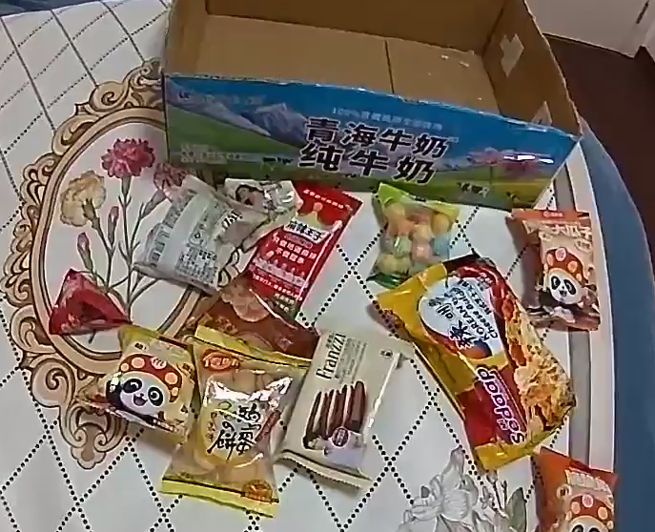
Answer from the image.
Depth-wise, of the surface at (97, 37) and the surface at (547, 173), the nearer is the surface at (547, 173).
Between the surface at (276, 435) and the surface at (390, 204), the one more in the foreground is the surface at (276, 435).
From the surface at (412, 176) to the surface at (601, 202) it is 21 centimetres.
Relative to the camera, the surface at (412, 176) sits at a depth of 51 centimetres.
